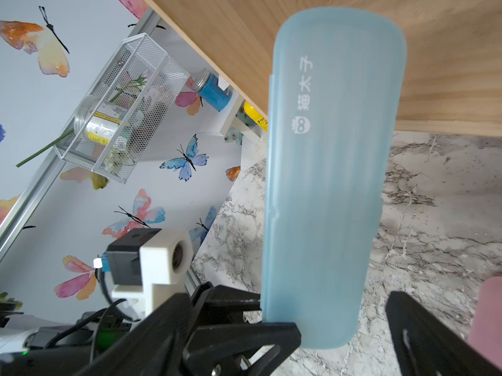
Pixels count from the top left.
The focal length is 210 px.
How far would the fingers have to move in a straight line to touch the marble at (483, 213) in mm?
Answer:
320
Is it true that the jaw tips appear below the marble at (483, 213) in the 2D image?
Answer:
yes
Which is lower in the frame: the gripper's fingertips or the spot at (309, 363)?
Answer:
the spot at (309, 363)
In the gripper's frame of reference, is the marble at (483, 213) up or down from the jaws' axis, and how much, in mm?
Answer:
down by 66
